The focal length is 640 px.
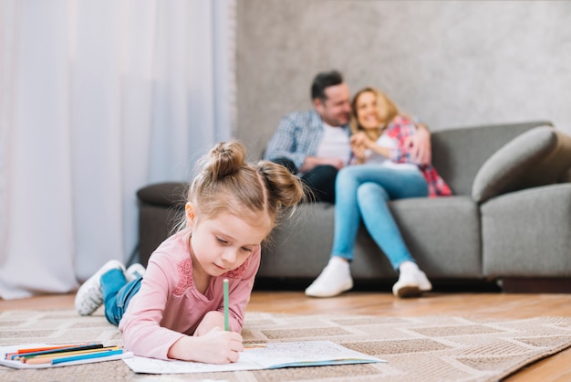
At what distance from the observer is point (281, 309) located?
201 cm

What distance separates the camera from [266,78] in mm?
3877

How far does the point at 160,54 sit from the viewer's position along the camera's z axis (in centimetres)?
324

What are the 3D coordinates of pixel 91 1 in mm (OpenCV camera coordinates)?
(-855, -835, 2820)

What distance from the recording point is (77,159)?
9.29ft

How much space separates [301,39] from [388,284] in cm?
164

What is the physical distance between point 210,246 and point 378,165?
1.55 m

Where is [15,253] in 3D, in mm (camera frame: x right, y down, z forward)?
(-1072, 248, 2535)

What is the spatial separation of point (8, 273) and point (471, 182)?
6.62ft

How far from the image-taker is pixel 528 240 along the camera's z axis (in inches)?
90.4

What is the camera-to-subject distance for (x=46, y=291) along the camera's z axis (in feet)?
8.54

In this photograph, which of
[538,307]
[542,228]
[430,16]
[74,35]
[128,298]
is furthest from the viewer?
[430,16]

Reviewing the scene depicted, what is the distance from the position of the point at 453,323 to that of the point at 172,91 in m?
2.19

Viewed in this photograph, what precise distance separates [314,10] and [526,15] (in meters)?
1.19

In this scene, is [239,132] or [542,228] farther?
[239,132]

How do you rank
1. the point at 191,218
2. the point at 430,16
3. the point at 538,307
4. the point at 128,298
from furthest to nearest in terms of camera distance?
the point at 430,16 > the point at 538,307 > the point at 128,298 > the point at 191,218

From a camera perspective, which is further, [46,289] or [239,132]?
[239,132]

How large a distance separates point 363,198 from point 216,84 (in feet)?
5.01

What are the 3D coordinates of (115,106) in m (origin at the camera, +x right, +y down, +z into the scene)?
(-0.77, -0.38, 2.90)

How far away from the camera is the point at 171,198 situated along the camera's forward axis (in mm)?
2738

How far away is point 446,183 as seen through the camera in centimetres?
300

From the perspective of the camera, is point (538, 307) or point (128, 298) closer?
point (128, 298)

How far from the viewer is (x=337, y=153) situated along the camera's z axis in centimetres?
299
